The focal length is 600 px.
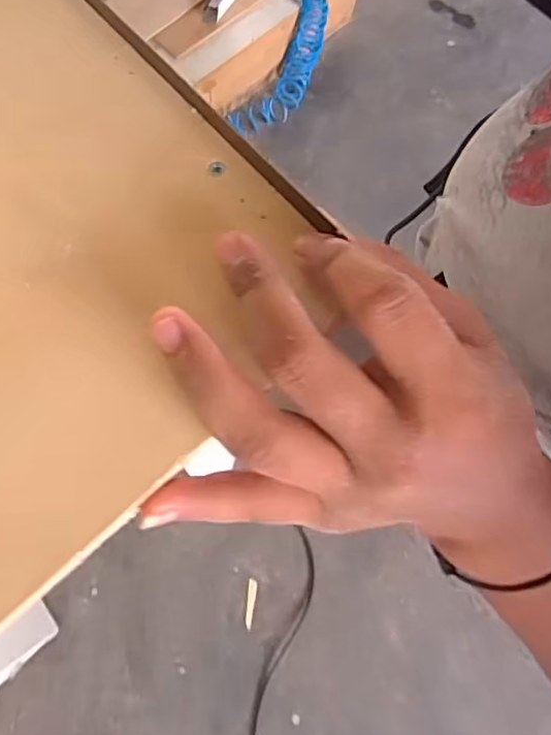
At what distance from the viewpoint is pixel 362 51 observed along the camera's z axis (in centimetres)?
165.4

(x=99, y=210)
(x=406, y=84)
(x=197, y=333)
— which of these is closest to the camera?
(x=197, y=333)

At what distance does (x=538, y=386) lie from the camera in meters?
0.424

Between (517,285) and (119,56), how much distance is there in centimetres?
24.0

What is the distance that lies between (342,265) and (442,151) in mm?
1670

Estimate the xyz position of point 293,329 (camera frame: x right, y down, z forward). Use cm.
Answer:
(0.4, -1.4, 17.6)

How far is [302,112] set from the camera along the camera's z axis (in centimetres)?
158.5

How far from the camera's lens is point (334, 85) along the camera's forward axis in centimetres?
162.3

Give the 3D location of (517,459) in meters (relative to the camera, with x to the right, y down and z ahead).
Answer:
(0.075, 0.023, 0.216)

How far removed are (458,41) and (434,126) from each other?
0.322 meters

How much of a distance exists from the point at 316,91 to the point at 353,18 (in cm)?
29.4

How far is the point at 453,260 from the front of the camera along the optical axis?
1.361ft

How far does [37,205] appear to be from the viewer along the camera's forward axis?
198 mm

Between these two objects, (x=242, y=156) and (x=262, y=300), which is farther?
(x=242, y=156)

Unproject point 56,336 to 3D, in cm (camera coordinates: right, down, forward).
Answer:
(-7.1, -1.3, 19.0)

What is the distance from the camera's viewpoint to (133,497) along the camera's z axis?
0.184 m

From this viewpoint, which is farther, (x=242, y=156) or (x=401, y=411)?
(x=242, y=156)

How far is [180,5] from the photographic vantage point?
53.10 inches

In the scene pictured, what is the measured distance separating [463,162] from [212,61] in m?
1.148

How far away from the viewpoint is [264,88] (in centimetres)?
158.9

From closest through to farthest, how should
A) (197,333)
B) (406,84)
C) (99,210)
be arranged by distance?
(197,333) → (99,210) → (406,84)

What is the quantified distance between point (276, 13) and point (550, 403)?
1.343 metres
